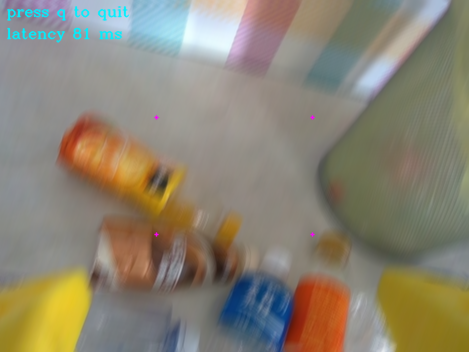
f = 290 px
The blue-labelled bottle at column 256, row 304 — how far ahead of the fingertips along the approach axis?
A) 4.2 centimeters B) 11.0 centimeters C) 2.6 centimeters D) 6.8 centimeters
B
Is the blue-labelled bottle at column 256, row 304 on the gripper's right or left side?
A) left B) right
B
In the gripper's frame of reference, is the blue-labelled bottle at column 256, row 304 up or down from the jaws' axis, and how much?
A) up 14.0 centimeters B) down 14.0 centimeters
B
